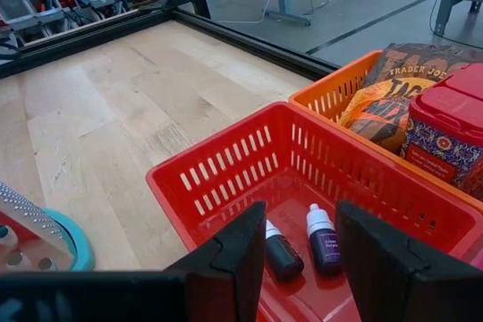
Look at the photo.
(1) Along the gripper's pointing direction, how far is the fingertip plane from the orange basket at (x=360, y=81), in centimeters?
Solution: Close to 16.9 centimeters.
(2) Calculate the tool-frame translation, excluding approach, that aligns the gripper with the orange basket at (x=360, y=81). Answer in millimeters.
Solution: You'd move 67 millimeters right and 33 millimeters up.
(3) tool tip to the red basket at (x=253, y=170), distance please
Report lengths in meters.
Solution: I estimate 0.124 meters.
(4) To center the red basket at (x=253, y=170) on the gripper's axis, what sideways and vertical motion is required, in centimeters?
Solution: Shift 2.5 centimeters left and 3.1 centimeters down.
